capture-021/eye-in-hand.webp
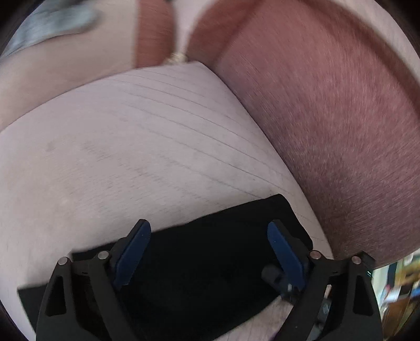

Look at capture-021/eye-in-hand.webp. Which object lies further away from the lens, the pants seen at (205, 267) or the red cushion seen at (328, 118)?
red cushion
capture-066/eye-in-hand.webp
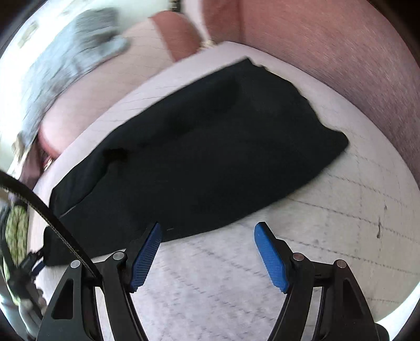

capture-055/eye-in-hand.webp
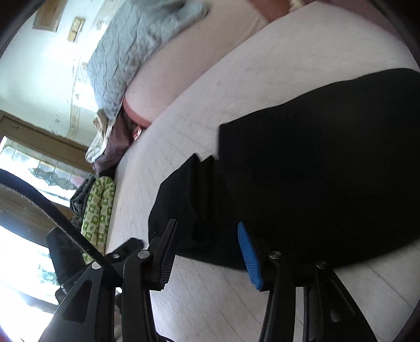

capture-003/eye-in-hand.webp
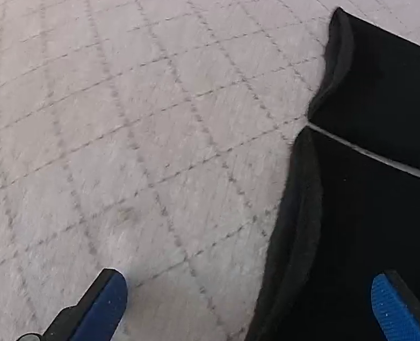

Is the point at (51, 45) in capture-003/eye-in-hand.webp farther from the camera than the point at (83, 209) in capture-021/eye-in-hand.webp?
Yes.
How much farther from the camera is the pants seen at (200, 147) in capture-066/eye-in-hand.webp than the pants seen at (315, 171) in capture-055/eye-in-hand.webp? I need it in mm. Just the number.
61
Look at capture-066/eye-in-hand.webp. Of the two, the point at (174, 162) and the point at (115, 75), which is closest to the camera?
point at (174, 162)
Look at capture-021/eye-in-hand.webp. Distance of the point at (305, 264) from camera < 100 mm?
Yes.
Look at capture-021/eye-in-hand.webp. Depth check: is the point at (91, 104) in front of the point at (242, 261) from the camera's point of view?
No.
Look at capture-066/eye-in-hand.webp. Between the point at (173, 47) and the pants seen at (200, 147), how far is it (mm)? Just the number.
430
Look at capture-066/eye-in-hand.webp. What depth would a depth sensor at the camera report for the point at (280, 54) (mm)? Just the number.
274
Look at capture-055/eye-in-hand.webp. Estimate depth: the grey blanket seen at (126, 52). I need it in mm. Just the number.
365
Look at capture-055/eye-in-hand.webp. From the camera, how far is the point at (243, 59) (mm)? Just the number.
268
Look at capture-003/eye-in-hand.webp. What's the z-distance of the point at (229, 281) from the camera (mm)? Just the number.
120
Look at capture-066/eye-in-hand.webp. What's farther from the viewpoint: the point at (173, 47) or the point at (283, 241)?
point at (173, 47)
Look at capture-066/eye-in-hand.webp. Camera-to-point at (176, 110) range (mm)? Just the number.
182
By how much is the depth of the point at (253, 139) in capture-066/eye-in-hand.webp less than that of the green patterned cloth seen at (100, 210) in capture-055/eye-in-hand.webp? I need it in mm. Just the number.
529
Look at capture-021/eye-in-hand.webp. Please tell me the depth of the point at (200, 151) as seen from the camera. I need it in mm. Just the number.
239
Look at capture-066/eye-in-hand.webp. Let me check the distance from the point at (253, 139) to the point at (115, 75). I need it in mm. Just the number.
501
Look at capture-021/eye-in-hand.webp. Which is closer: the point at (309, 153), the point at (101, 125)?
point at (101, 125)
